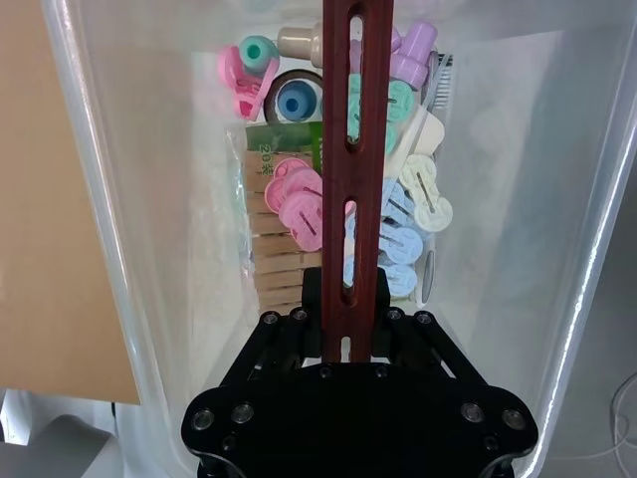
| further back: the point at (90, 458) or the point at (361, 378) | point at (90, 458) |
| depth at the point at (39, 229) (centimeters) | 43.8 |
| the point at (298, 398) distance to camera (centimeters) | 11.3 |
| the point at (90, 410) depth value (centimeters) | 63.9 |
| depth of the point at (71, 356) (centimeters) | 48.8 |
